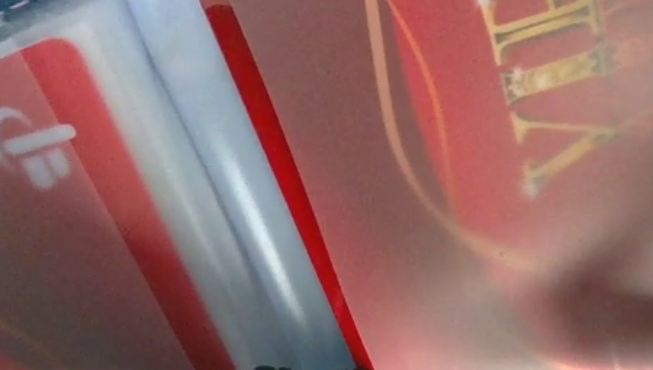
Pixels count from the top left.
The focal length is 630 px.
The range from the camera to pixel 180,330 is 3.2 inches.
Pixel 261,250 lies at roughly 3.2 inches from the camera.
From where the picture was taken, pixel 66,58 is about 2.7 inches away.
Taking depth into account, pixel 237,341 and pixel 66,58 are 1.7 inches apart.
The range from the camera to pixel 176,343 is 3.3 inches.
